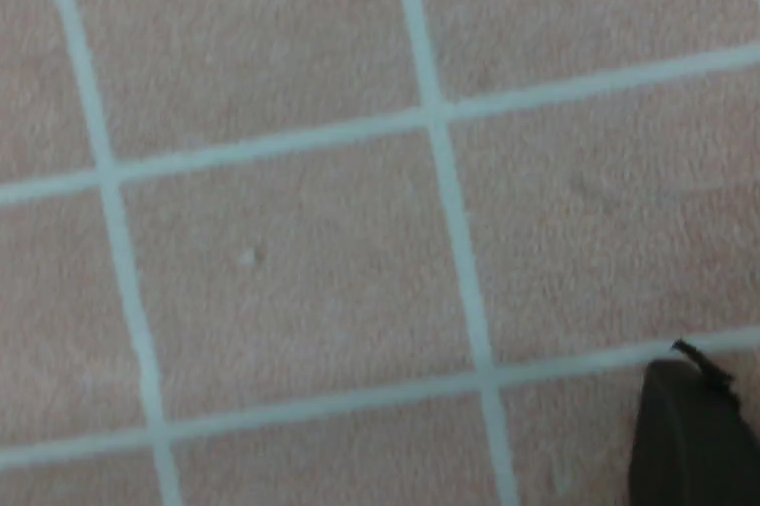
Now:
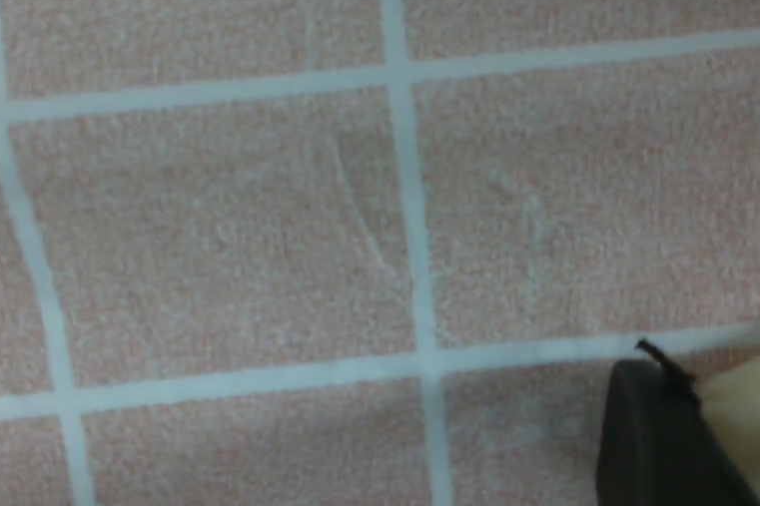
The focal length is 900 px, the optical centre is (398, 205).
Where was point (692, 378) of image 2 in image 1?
on the gripper
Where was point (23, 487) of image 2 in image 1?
out of view
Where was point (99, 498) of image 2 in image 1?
out of view
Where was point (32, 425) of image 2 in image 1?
out of view
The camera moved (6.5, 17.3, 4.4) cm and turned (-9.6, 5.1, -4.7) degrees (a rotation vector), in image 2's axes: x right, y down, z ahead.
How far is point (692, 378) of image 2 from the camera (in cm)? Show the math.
Same point in image 1: it moves with the camera, so can't triangulate
Depth by eye ≈ 12.6 cm
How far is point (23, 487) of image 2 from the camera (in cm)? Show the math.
Same point in image 1: out of view, so can't triangulate
Depth by eye ≈ 13.0 cm
